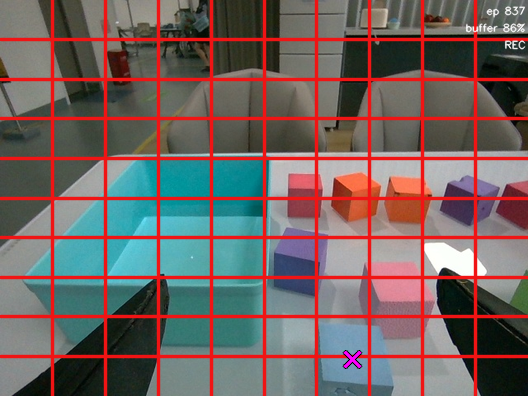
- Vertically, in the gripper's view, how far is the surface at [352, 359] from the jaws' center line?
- Down 19 cm.
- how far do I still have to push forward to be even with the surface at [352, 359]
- 10 cm.
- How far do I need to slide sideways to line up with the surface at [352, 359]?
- Right 7 cm.
